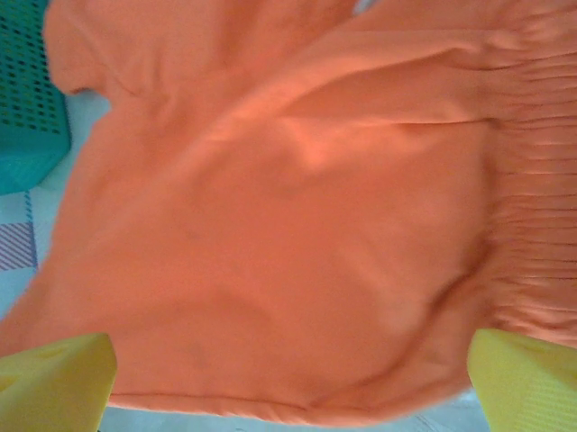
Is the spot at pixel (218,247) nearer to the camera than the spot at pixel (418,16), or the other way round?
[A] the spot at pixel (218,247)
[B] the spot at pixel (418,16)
B
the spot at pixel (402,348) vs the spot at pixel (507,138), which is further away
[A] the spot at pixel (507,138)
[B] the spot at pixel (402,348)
B
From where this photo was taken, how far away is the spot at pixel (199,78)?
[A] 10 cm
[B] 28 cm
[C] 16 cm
B
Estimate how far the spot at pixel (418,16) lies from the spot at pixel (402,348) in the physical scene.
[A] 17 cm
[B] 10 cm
A
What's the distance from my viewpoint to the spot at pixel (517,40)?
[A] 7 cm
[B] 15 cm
B
